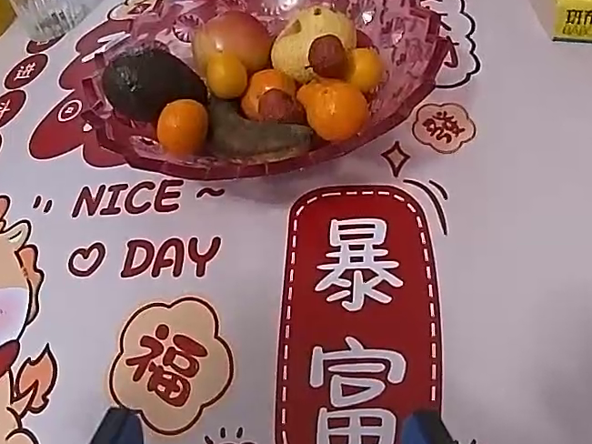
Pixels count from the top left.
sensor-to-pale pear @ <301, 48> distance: 15.6 in
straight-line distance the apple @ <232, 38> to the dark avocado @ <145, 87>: 3.5 in
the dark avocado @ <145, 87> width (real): 2.6 in
